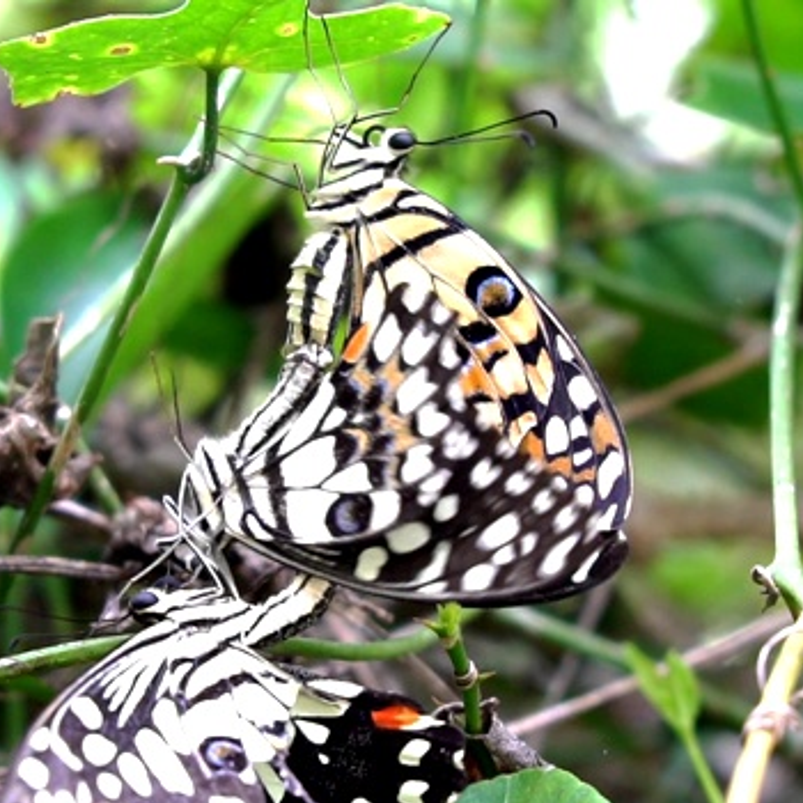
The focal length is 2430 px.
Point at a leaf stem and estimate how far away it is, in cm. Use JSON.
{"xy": [134, 292], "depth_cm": 24.1}
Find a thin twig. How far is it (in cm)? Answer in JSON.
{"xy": [730, 643], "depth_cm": 30.5}
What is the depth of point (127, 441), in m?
0.343
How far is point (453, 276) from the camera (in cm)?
25.9
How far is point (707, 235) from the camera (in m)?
0.396
